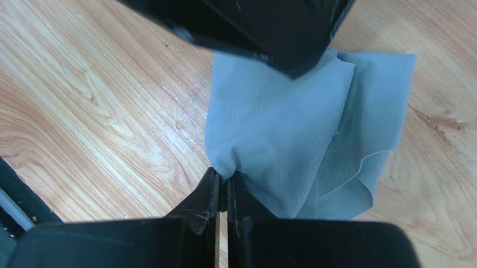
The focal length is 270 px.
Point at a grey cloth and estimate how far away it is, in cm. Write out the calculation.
Position in the image: (305, 132)
Edges: (206, 126), (399, 140)
Size in pixels = √((399 - 206)² + (140 - 126)²) = 194 px
Actual size ≈ 8.9 cm
Distance from the camera = focal length · actual size / size in pixels = 270 · 8.9 / 194 = 12.4 cm
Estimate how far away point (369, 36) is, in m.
0.133
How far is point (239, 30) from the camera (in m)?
0.077
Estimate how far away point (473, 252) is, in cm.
13.5
